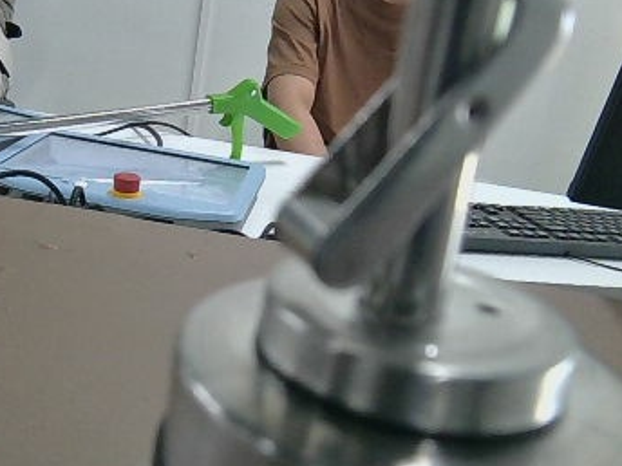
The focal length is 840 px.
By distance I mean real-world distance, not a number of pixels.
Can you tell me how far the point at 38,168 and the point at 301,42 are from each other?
0.823 m

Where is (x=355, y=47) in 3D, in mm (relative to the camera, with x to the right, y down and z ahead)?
(83, -356, 1654)

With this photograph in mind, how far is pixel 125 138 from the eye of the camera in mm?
1113

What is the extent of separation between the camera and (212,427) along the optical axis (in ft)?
0.261

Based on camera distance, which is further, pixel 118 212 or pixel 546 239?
pixel 546 239

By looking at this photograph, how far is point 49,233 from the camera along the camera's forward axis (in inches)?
21.31

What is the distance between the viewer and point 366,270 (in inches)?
3.24

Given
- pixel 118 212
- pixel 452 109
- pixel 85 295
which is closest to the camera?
pixel 452 109

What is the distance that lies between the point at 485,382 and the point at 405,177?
0.020 m

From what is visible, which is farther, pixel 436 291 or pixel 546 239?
pixel 546 239

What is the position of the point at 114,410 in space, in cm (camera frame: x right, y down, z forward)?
(-8.7, 8.0, 36.4)

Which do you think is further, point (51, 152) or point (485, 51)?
point (51, 152)

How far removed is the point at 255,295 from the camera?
0.099 metres

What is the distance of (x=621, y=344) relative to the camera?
1.793 feet

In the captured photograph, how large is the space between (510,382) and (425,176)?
0.021 meters

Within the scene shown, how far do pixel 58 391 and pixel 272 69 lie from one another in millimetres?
1313

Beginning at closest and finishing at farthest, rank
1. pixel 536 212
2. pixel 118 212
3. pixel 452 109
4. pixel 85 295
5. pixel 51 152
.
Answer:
1. pixel 452 109
2. pixel 85 295
3. pixel 118 212
4. pixel 51 152
5. pixel 536 212

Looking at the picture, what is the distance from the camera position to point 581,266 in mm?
1015

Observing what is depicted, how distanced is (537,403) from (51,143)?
0.996 metres

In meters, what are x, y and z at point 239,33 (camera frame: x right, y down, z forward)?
(-0.209, -0.580, 2.453)

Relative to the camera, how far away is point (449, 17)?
0.253ft

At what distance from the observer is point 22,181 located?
34.08 inches

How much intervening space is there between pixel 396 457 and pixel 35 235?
1.637 feet
